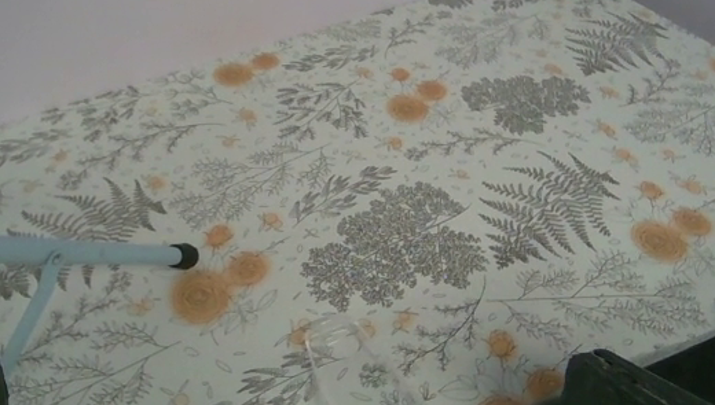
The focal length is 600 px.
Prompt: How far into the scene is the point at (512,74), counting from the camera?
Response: approx. 0.642 metres

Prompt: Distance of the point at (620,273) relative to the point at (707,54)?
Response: approx. 0.360 metres

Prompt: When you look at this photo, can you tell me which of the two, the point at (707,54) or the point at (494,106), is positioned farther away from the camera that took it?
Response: the point at (707,54)

